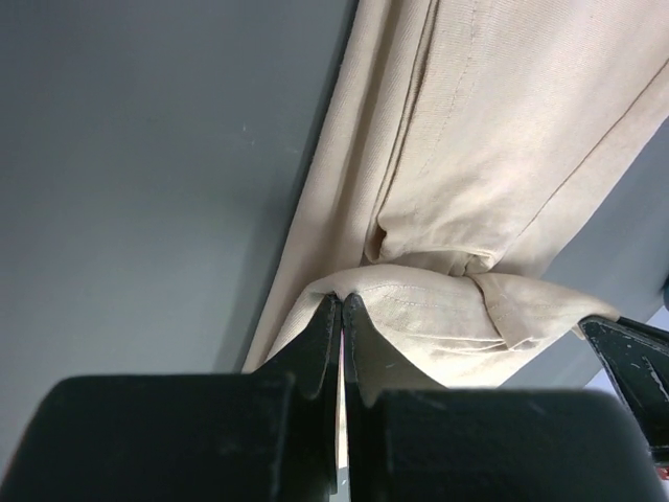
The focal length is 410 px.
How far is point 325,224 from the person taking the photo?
164 mm

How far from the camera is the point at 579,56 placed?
0.173 metres

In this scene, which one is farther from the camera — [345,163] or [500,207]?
[500,207]

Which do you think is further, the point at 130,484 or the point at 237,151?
the point at 237,151

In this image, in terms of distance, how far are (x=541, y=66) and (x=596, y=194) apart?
0.114 meters

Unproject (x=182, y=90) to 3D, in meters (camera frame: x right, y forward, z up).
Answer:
(-0.045, 0.116, 0.046)

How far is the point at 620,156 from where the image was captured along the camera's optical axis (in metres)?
0.231

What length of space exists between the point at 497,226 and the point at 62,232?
19.0cm

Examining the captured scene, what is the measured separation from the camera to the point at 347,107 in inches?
5.46

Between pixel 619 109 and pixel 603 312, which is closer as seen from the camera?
pixel 619 109

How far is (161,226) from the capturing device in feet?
0.449

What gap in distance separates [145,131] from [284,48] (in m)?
0.048

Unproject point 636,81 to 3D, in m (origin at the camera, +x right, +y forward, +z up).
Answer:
(0.148, 0.202, 0.085)

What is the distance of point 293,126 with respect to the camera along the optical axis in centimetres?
13.9

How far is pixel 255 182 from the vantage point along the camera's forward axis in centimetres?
14.5

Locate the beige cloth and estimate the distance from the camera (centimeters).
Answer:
(471, 126), 16.7 centimeters

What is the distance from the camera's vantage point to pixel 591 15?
16.2 cm

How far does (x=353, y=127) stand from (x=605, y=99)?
5.59 inches
